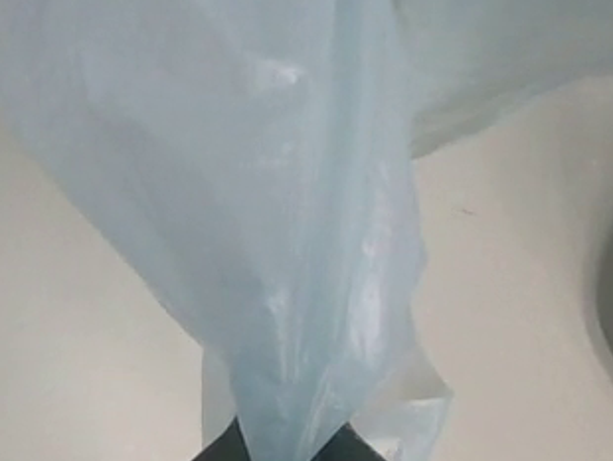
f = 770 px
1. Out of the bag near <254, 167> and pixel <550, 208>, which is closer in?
the bag near <254, 167>
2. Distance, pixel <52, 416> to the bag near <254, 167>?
~0.253 metres
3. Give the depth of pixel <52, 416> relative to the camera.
~0.320 metres
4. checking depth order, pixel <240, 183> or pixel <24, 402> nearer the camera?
pixel <240, 183>
